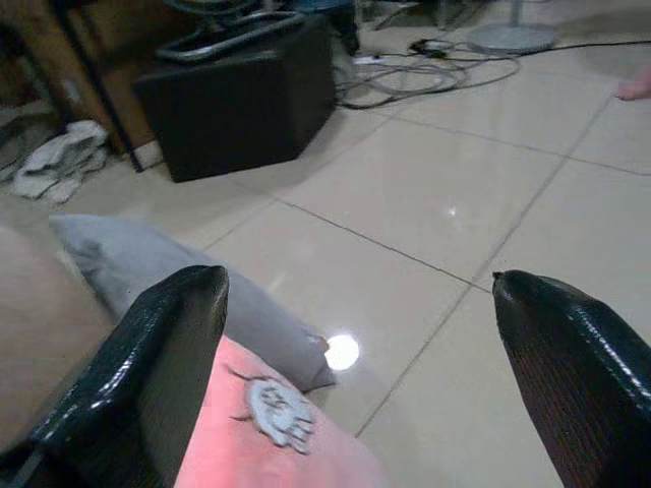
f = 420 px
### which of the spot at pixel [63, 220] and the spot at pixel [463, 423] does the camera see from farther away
the spot at pixel [463, 423]

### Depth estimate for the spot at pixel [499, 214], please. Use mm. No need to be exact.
around 915 millimetres

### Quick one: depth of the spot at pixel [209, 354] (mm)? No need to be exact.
around 93 millimetres

